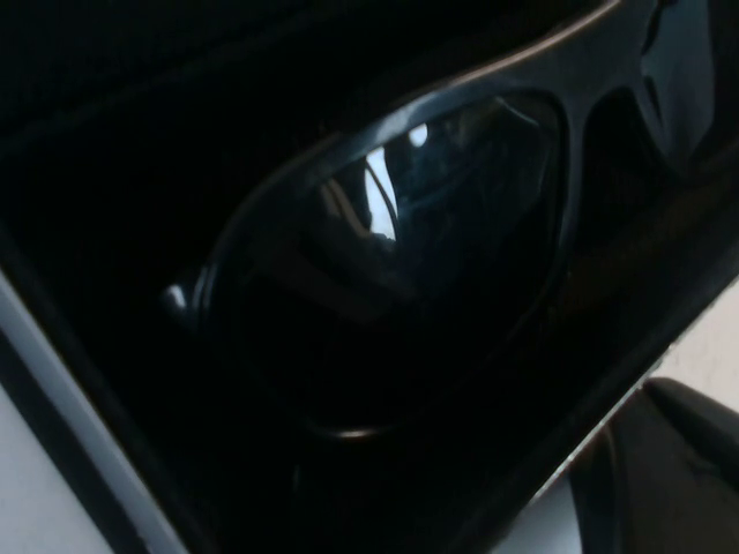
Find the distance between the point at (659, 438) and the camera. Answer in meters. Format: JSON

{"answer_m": 0.089}

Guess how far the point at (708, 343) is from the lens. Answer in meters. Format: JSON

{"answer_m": 0.158}

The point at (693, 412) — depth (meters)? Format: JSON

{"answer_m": 0.098}

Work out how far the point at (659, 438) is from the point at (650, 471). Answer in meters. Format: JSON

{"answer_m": 0.010}

